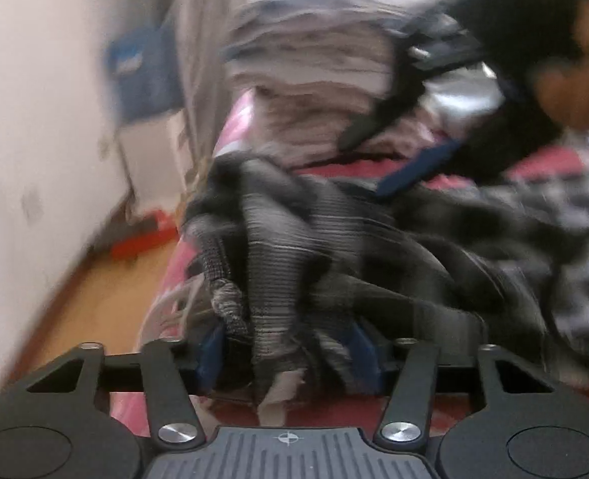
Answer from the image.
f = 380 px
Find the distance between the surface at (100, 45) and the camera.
1.251 m.
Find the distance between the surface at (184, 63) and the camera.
1.462 m.
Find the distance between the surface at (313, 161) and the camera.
0.423 m.
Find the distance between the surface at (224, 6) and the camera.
1.414 m.
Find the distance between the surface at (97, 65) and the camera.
1.248 m.
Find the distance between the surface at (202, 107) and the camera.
1.656 m.
